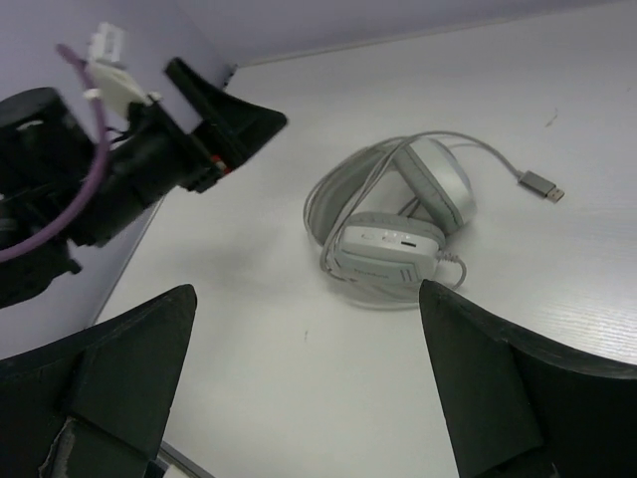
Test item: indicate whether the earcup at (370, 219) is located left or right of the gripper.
right
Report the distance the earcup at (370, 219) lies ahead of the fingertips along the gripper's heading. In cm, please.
19 cm
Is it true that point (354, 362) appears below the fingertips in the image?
yes
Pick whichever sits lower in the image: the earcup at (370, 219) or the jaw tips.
the jaw tips
